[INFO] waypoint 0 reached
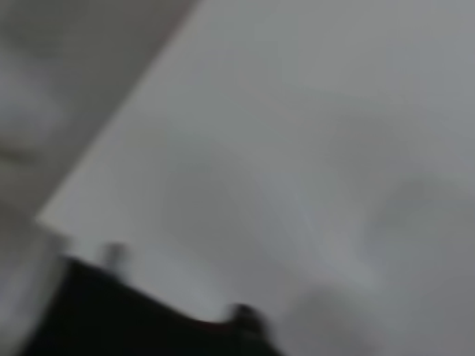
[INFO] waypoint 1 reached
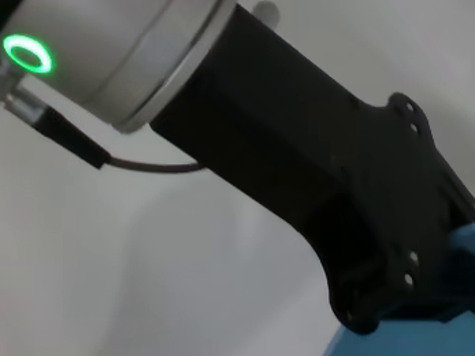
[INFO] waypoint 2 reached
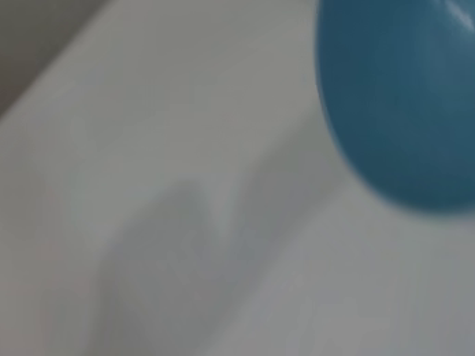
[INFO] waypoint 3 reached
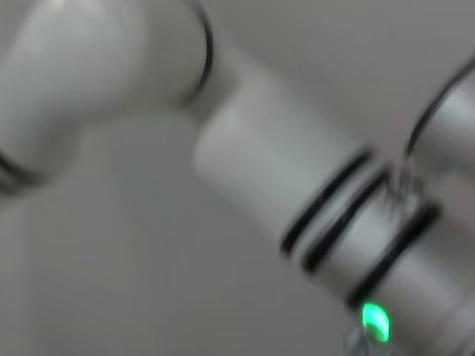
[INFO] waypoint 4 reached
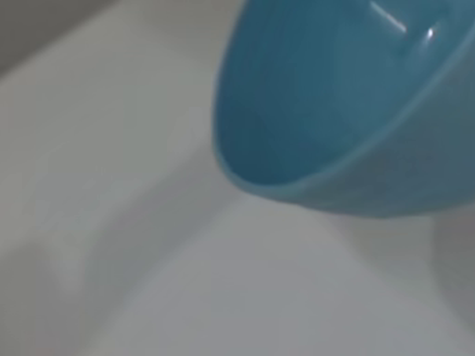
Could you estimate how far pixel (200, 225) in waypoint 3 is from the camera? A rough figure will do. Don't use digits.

One hundred twenty centimetres.

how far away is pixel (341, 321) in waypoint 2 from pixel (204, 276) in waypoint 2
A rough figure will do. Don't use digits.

Ten centimetres.

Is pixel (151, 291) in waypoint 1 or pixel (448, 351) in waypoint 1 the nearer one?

Pixel (448, 351) in waypoint 1.

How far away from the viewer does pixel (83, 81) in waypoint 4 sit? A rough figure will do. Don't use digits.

Sixty centimetres.

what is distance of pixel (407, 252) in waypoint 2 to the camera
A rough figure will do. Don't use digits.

Thirty-six centimetres.

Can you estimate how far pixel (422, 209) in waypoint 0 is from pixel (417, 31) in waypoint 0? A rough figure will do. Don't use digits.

Fourteen centimetres.

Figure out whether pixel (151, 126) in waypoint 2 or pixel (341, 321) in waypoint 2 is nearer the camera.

Pixel (341, 321) in waypoint 2.

